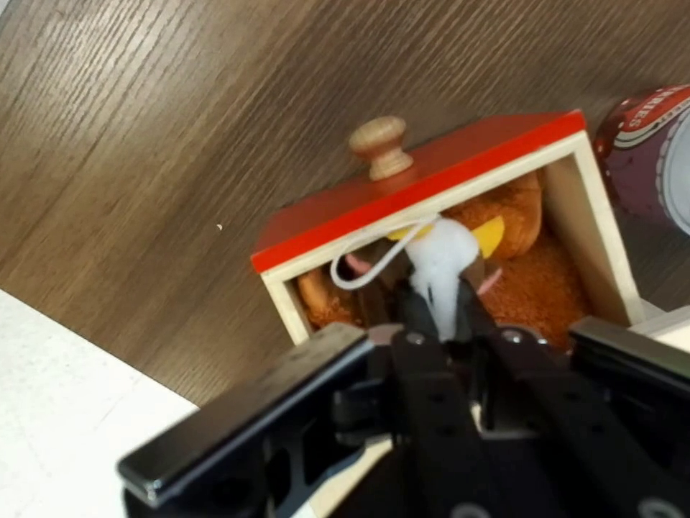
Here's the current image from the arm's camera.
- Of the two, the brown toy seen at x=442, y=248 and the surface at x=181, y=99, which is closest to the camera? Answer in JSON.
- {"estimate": "brown toy seen at x=442, y=248"}
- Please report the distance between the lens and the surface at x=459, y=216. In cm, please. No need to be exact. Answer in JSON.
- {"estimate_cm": 19}
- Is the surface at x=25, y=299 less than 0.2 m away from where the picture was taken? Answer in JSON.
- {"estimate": false}
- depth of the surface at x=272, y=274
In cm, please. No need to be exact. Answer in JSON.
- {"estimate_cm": 18}
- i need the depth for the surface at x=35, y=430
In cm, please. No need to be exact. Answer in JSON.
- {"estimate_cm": 107}
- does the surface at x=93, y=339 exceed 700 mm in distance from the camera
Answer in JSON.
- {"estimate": false}
